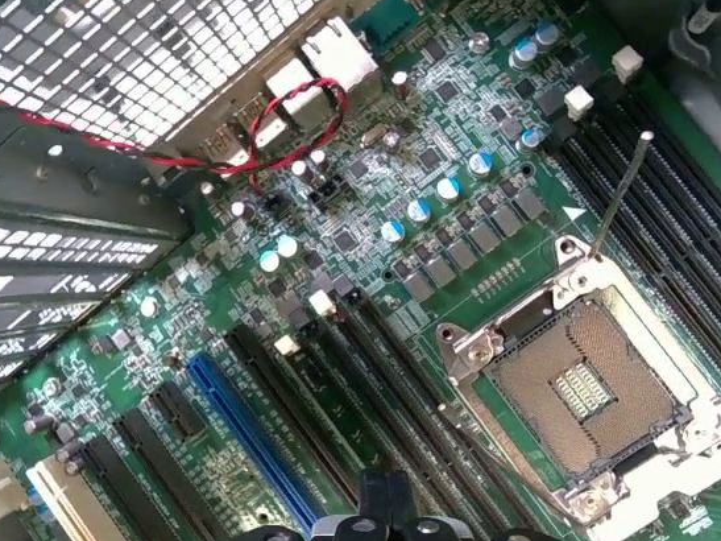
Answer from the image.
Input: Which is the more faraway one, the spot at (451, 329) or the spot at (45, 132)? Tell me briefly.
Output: the spot at (451, 329)
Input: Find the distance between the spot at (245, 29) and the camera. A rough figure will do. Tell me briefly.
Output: I'd say 16 centimetres.
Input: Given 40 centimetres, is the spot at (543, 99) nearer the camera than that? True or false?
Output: True.
